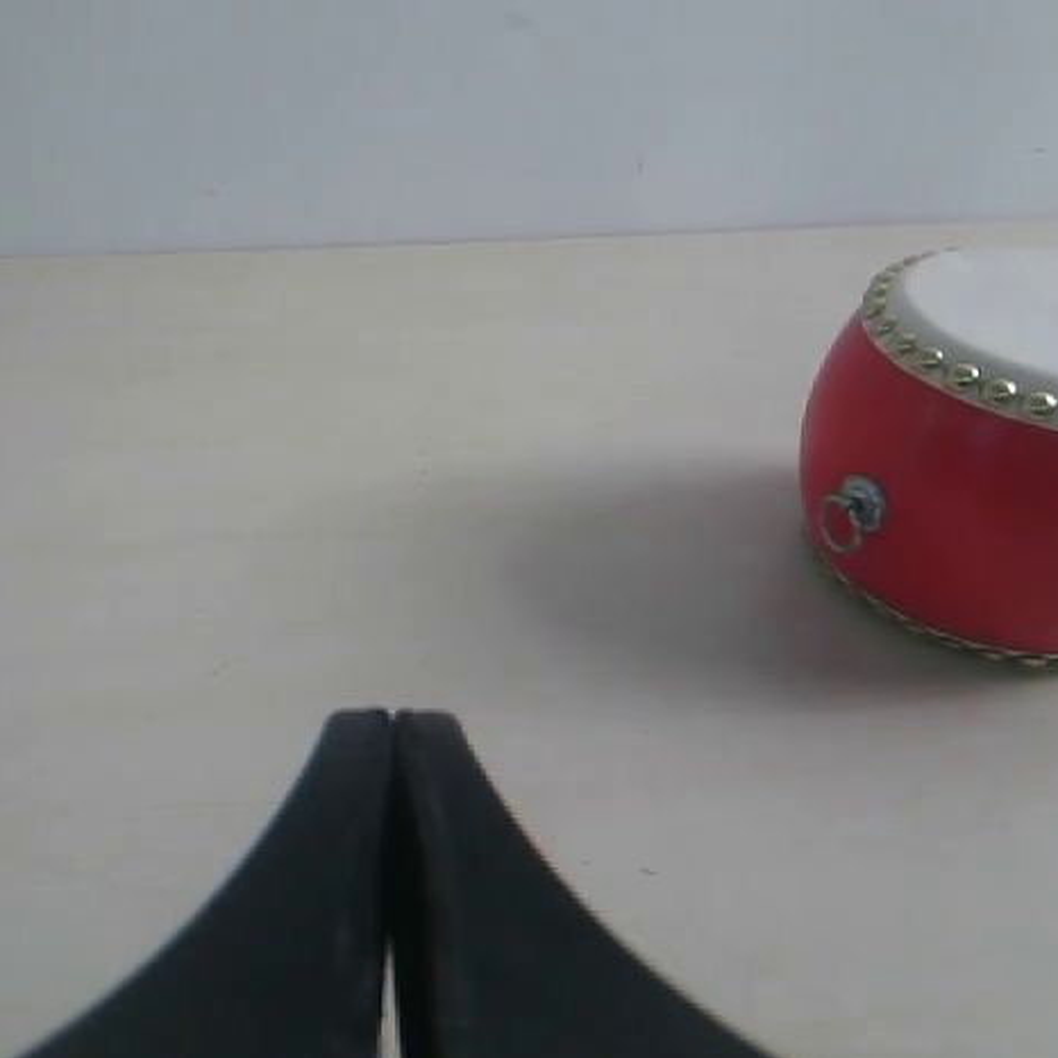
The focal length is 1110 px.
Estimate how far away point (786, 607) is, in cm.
39.1
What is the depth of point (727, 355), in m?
0.544
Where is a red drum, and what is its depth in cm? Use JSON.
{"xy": [972, 486], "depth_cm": 32.5}
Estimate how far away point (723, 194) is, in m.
0.666
